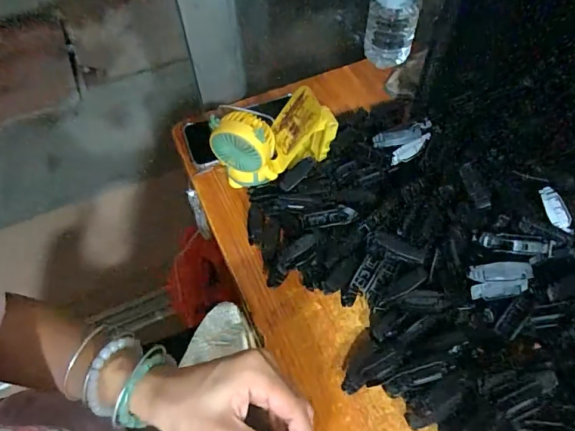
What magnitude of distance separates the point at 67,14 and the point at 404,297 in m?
1.93

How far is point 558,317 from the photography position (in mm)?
365

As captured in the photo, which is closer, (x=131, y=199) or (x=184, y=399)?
(x=184, y=399)

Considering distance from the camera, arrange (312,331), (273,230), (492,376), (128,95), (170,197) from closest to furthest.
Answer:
1. (492,376)
2. (312,331)
3. (273,230)
4. (170,197)
5. (128,95)

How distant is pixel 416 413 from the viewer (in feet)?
1.20

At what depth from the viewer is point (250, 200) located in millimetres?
485

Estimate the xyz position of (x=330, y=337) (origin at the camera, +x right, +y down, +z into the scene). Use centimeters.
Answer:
(4.0, 11.5, 41.3)

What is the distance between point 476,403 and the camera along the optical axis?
0.37 meters

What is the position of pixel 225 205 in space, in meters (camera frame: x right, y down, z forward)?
(-0.075, -0.014, 0.494)

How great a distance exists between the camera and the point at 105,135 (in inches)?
59.12

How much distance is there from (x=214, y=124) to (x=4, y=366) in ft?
0.90

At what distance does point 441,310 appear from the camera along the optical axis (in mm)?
385

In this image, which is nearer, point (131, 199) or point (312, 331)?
point (312, 331)

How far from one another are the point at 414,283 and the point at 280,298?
0.13 meters

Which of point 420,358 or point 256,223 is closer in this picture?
point 420,358

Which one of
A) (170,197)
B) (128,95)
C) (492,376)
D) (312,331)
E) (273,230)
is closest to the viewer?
(492,376)

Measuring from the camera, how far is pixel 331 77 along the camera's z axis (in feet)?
2.06

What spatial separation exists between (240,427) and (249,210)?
25.4 cm

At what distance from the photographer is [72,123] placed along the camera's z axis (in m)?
1.49

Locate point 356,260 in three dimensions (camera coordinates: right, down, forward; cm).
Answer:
(6.7, 4.3, 41.7)

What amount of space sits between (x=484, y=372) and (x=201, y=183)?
1.160ft

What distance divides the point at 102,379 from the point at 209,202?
0.24 meters

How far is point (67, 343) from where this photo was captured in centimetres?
34.8
